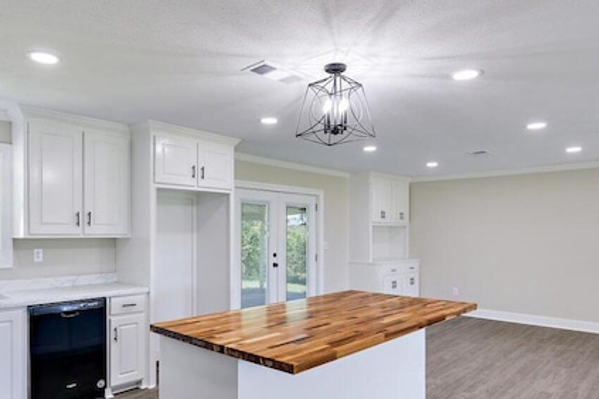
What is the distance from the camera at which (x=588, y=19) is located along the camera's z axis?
2.22 m

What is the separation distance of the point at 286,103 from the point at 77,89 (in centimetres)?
148

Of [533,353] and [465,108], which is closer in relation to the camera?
[465,108]

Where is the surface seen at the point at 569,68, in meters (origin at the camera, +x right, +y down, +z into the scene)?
(1.59, -0.76, 2.86)

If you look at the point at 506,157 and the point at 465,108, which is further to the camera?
the point at 506,157

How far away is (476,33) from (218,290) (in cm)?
340

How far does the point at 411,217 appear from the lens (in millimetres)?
8108

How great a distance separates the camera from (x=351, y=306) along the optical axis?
286 cm

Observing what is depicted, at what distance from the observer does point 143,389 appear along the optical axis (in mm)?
3664

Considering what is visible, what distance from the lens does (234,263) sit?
15.4 ft

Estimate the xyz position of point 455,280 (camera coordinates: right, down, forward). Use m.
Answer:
(2.55, 1.37, 7.51)

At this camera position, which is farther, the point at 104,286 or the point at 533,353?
the point at 533,353

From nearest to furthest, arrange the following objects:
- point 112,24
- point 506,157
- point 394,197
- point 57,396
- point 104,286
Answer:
point 112,24 → point 57,396 → point 104,286 → point 506,157 → point 394,197

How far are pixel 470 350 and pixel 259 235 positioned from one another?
2.87m

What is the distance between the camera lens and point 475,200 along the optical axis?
7.41 m

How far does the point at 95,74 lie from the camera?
8.87 feet

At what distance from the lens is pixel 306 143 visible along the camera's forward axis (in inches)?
190

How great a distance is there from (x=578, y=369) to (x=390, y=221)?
3.42 metres

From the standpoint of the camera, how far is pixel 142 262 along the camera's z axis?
3809mm

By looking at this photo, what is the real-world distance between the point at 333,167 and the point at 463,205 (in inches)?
94.9

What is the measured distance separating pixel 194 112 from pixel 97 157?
3.24 ft

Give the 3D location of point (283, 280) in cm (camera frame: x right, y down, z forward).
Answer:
(-22, 112, 597)

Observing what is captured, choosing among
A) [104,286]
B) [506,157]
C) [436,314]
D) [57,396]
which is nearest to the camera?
[436,314]
